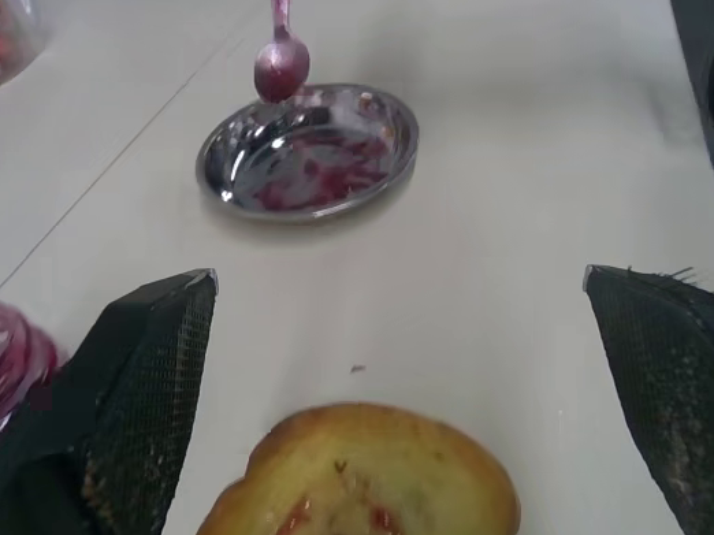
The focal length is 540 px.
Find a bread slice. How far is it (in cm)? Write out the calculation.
Location: (350, 482)
Edges: (234, 483), (510, 483)
Size in pixels = 510 - 234 = 276 px
Real size: about 9.7 cm
Distance from the camera = focal length * real size / size in pixels = 540 * 9.7 / 276 = 19.0 cm
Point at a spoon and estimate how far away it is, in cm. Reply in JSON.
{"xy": [283, 60], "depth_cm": 26.6}
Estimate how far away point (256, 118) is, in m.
0.367
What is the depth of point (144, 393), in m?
0.069
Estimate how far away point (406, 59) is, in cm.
43.7
